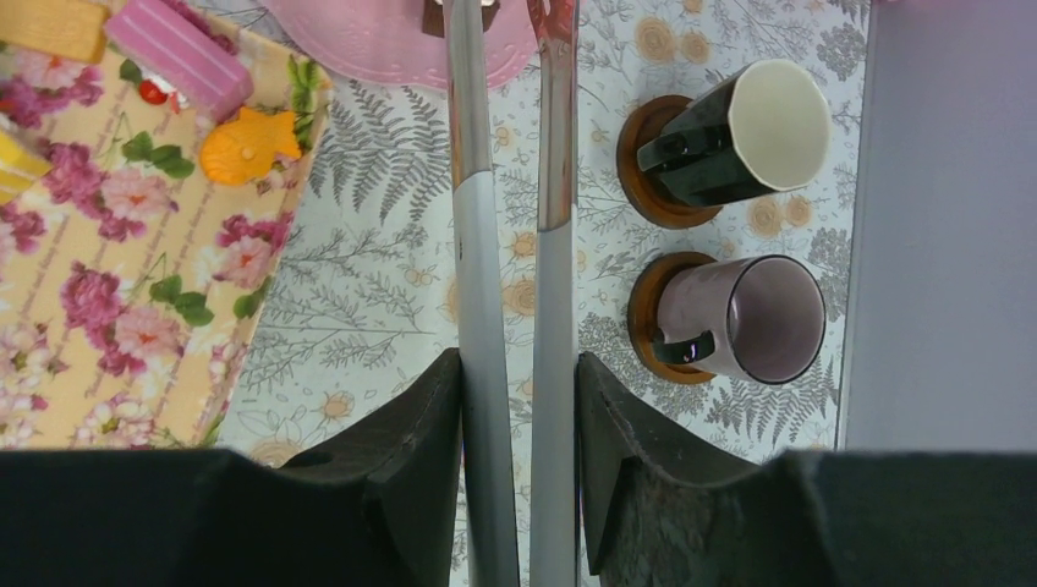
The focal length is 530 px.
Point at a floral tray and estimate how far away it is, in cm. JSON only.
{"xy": [142, 247], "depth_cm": 30.4}
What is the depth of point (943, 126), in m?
0.505
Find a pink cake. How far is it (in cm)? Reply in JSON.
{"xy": [157, 37], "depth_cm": 28.6}
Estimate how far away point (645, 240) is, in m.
0.431
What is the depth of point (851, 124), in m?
0.516
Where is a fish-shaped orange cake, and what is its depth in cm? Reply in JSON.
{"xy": [242, 143], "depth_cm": 30.9}
